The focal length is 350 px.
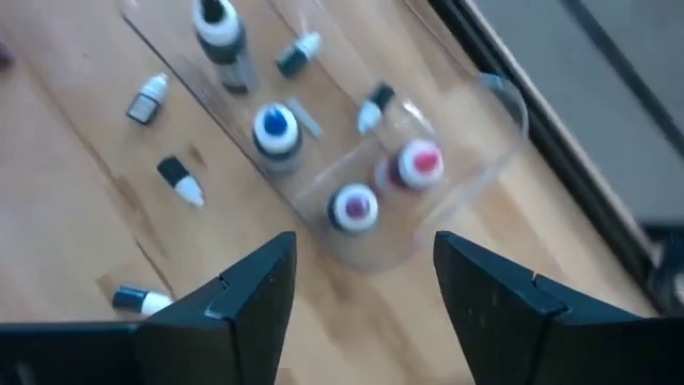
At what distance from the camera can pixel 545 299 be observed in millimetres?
64

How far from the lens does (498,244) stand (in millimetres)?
338

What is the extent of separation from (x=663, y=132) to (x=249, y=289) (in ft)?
5.981

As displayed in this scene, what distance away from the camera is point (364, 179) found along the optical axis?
32.8cm

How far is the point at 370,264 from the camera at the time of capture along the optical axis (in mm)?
320

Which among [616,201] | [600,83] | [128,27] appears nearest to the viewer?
[128,27]

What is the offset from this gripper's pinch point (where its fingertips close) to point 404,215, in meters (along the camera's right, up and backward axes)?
(0.049, -0.004, -0.220)

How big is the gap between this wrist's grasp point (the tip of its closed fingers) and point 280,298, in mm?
36

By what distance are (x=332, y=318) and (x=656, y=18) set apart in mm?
1872

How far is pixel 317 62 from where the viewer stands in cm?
33.5

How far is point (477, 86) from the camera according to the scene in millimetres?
352

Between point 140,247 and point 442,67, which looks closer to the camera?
point 140,247

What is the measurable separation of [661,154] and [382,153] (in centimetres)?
156.7

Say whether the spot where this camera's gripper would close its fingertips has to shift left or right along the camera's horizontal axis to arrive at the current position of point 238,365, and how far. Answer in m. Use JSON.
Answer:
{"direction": "left", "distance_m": 0.028}

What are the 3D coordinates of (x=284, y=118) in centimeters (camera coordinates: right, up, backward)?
(-3.6, 4.7, -22.0)

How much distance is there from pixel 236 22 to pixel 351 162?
0.491 ft

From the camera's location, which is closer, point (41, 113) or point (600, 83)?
point (41, 113)

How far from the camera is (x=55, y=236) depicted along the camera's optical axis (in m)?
0.290

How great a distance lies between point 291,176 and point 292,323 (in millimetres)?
130

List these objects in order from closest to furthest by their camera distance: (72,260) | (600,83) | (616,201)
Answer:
(72,260)
(616,201)
(600,83)

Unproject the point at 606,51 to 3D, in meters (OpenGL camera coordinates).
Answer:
(1.047, 0.553, -1.358)

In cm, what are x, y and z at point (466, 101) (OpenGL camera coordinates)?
(12.6, 9.1, -34.9)

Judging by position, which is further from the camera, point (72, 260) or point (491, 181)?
point (491, 181)

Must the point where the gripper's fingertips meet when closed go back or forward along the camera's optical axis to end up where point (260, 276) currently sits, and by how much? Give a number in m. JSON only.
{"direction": "back", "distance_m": 0.035}

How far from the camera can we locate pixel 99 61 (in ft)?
1.017

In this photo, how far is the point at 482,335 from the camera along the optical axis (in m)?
0.079
